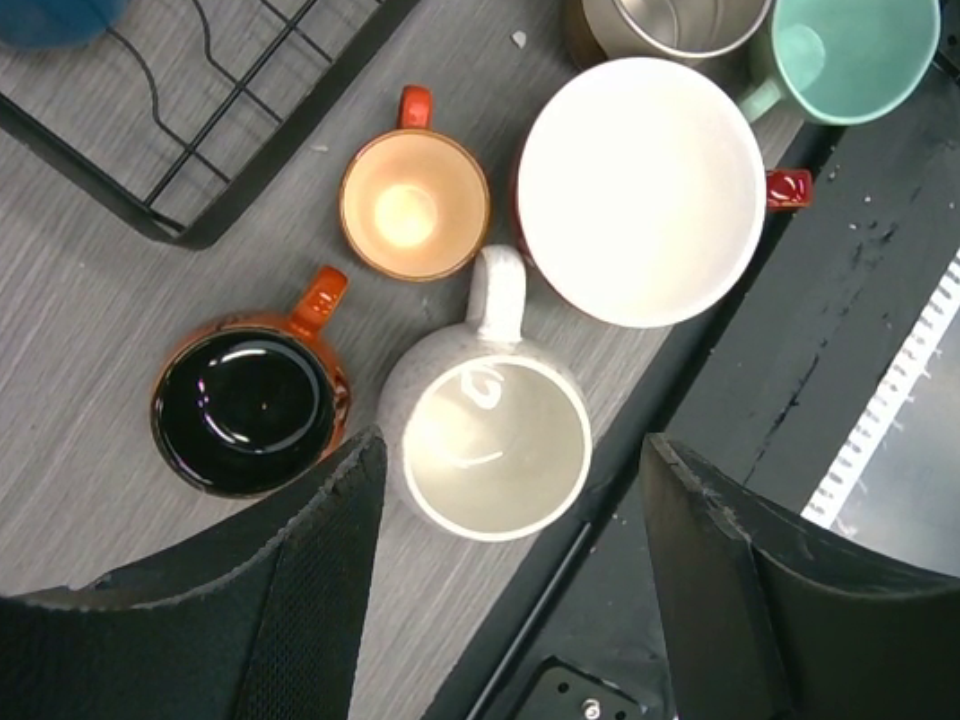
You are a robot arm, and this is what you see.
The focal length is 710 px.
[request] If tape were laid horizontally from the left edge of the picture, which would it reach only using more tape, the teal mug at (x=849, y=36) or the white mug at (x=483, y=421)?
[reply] the teal mug
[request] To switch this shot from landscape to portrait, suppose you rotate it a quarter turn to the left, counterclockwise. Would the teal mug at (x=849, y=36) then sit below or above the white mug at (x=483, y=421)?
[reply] above
